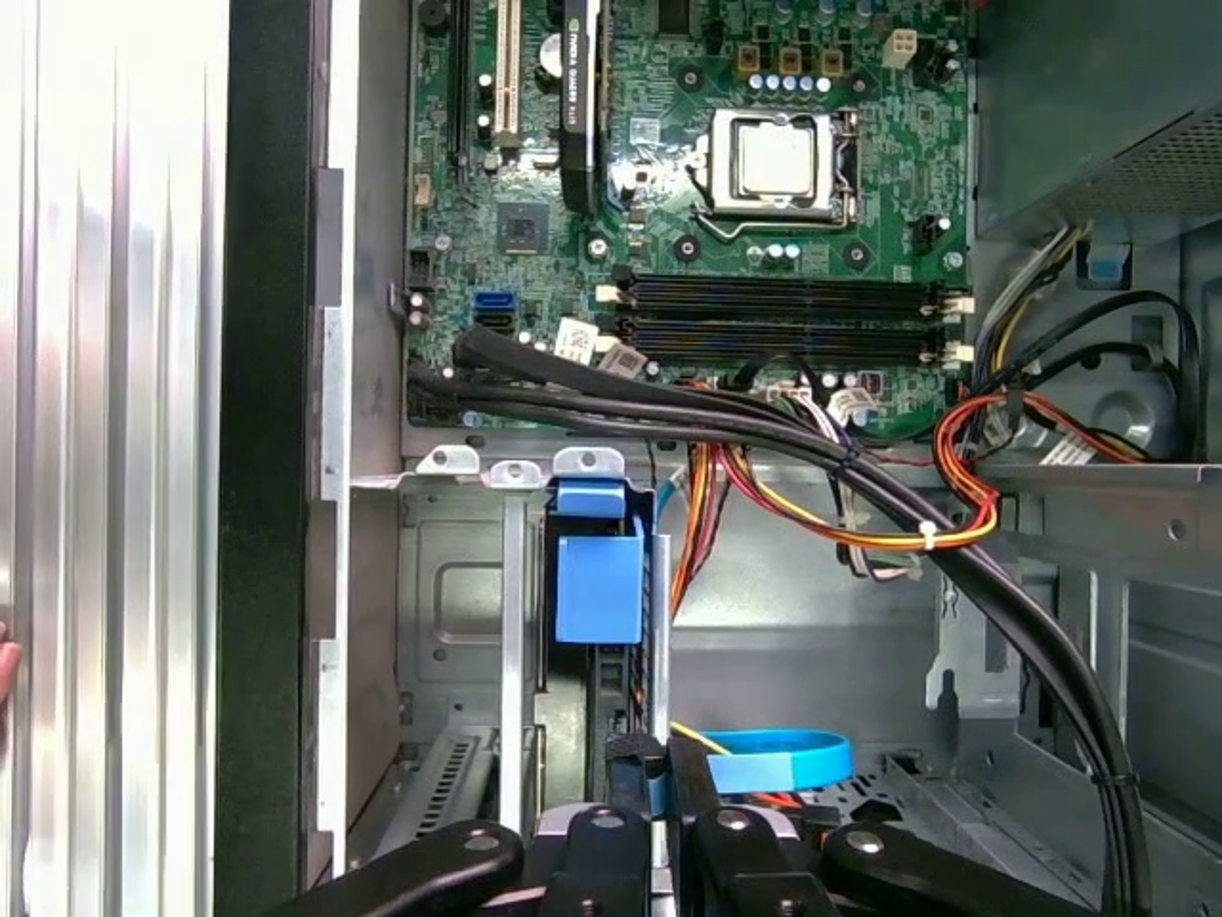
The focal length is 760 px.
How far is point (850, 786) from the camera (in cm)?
32.5
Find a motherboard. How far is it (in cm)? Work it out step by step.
Location: (663, 190)
Opposite edges: (409, 217), (967, 217)
Size in pixels = 967 - 409 = 558 px
Actual size: about 24.5 cm
Distance = focal length * actual size / size in pixels = 760 * 24.5 / 558 = 33.4 cm
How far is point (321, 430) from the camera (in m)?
0.173
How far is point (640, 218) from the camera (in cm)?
32.6
